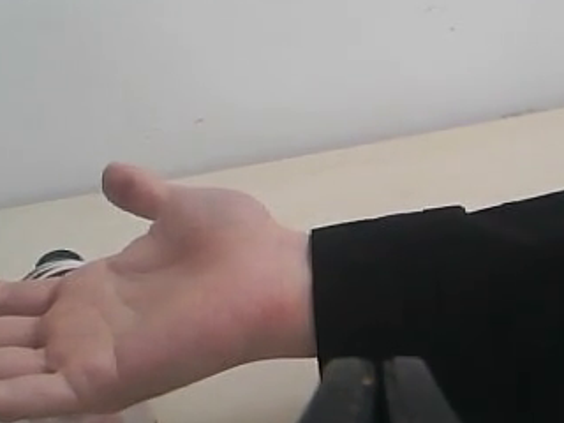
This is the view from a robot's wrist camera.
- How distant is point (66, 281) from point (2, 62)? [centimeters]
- about 36.4 centimeters
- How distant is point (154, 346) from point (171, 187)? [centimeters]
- about 6.4 centimeters
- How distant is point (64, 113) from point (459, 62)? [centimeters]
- about 30.6 centimeters
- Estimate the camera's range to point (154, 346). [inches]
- about 12.2 inches
